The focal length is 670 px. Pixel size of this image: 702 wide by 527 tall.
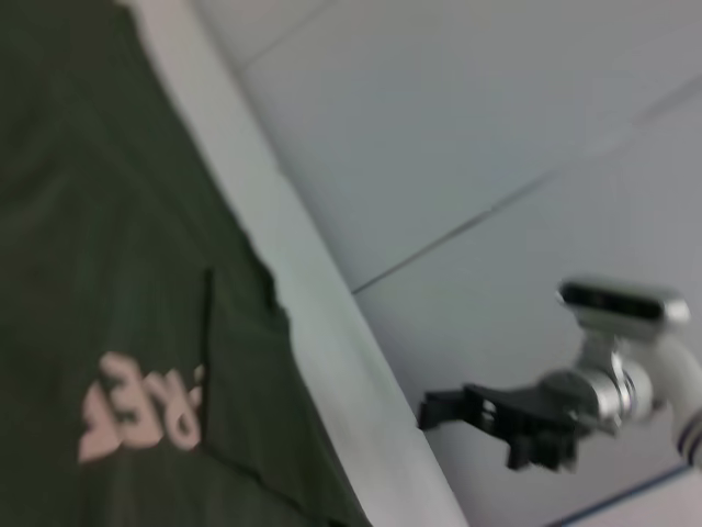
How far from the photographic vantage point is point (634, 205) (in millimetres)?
829

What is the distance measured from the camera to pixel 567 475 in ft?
2.755

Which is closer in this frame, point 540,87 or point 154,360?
point 154,360

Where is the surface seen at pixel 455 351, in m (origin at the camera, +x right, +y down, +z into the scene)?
(0.148, 0.112, 0.886)

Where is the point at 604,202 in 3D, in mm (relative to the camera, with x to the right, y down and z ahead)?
(325, -81, 839)

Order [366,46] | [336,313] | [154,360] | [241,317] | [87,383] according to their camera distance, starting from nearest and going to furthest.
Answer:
[87,383] < [154,360] < [241,317] < [336,313] < [366,46]

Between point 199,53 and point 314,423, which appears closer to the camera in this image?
point 314,423

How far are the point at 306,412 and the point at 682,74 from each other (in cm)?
62.8

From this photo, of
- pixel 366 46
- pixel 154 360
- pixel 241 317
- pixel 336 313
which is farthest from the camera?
pixel 366 46

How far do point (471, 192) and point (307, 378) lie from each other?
0.397m

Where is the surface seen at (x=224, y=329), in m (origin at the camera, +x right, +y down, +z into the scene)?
(-0.091, 0.047, 0.507)

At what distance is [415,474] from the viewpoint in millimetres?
736

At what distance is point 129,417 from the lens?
0.362 metres

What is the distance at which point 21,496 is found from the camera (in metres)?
0.273

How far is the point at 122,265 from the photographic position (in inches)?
17.14

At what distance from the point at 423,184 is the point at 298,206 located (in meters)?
0.174

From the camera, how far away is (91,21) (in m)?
0.631

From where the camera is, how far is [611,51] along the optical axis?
84.3 centimetres

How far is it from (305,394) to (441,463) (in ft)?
1.272

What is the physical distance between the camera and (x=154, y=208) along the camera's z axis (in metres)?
0.521

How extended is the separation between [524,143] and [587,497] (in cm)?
45.2

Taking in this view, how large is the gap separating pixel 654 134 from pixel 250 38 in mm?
569

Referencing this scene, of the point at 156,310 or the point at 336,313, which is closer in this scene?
the point at 156,310
